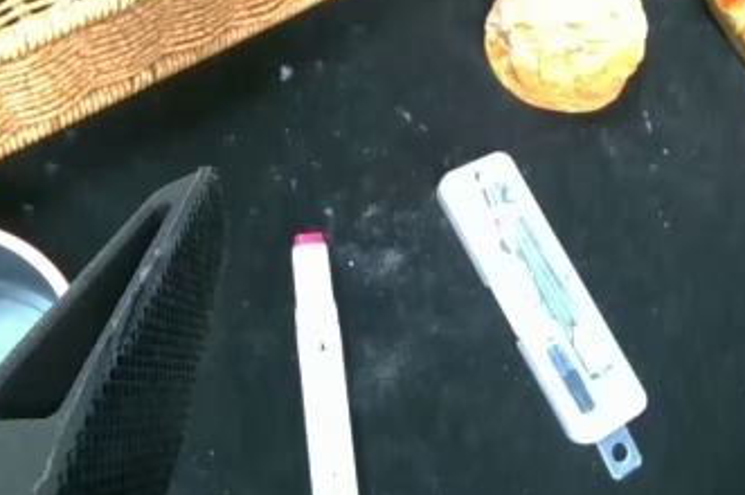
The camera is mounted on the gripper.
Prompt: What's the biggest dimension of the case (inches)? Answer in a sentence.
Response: It's 5.7 in long.

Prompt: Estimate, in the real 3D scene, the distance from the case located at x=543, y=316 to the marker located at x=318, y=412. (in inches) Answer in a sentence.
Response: It comes to 3.9 in.

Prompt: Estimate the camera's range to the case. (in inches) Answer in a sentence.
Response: I'd estimate 11.9 in.

